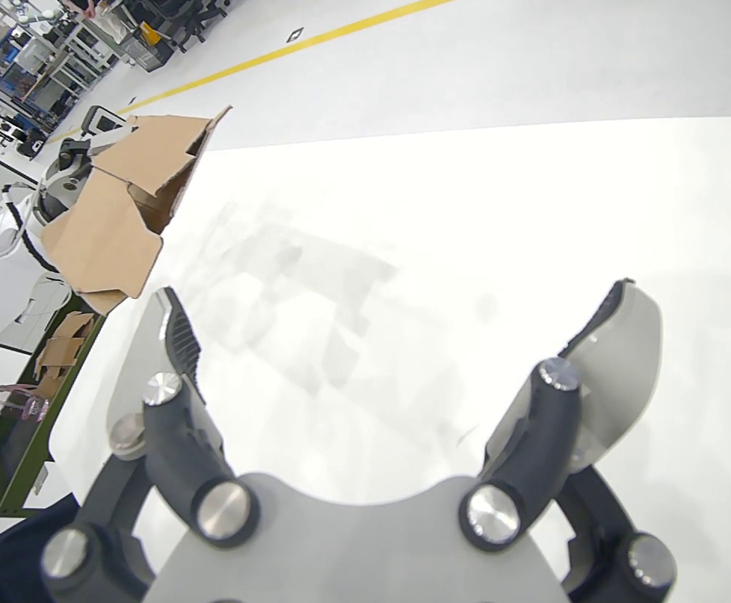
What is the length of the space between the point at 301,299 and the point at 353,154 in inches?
8.23

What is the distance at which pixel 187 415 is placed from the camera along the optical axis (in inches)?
3.07

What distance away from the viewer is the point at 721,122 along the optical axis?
0.248 meters

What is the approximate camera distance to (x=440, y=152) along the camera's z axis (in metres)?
0.389

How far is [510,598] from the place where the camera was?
54 millimetres

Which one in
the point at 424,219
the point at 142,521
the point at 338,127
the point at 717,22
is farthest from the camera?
the point at 338,127

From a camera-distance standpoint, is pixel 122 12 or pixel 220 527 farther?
pixel 122 12

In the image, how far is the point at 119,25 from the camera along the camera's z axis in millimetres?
2787

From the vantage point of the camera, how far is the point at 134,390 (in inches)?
3.50

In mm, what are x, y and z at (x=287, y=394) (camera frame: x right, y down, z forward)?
(-85, 96, 384)

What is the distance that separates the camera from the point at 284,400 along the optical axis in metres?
0.383

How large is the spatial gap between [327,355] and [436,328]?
120mm

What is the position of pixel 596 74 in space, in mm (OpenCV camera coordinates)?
(727, -712, 1001)

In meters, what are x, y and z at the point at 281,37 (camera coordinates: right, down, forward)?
(-0.615, -1.863, 2.299)

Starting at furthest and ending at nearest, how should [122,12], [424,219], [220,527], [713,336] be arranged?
[122,12], [424,219], [713,336], [220,527]

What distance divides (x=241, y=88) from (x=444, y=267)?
2582mm

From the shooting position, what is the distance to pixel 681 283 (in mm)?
236

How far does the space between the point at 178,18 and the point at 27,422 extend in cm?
349.3

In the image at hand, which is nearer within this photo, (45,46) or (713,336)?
(713,336)

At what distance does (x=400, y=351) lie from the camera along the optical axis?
1.101 ft

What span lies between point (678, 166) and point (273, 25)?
10.327 feet

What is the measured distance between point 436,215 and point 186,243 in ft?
1.463

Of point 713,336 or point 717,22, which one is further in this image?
point 717,22
